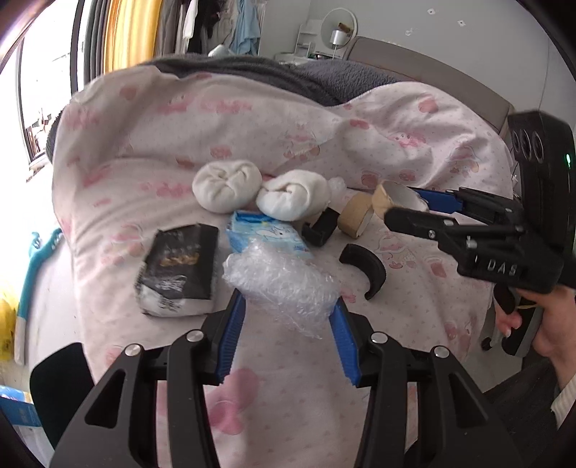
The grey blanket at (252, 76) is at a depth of 31 centimeters.
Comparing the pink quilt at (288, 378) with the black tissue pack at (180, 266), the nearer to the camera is the pink quilt.
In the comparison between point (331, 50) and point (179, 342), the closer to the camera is point (179, 342).
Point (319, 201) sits 19 centimeters from the camera.
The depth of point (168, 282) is 13 centimeters.
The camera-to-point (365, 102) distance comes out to 29 centimeters.
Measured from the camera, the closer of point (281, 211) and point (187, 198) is point (281, 211).
